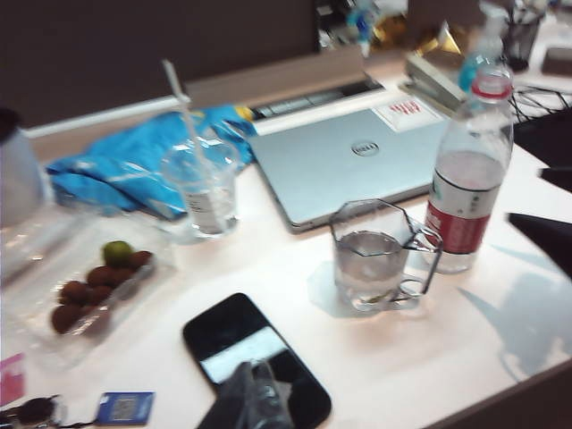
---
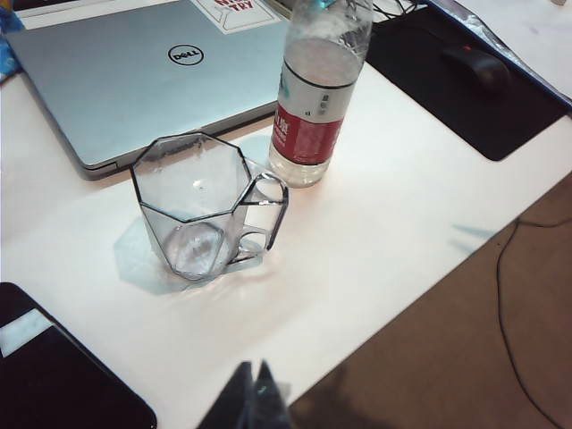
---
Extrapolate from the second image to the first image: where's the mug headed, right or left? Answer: Right
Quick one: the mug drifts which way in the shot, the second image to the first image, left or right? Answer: Right
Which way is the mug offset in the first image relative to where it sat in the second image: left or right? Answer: Right
